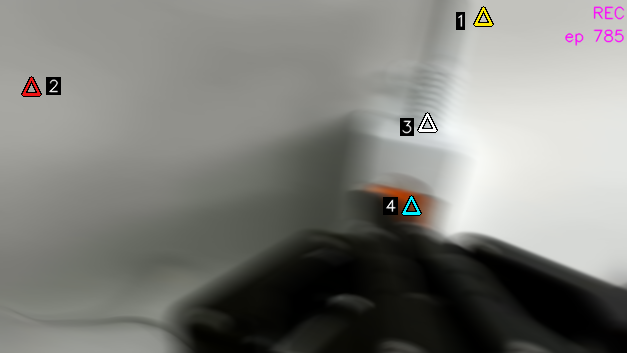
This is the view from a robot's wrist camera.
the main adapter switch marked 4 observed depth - 0.177 metres
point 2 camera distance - 0.252 metres
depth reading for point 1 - 0.166 metres
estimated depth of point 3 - 0.173 metres
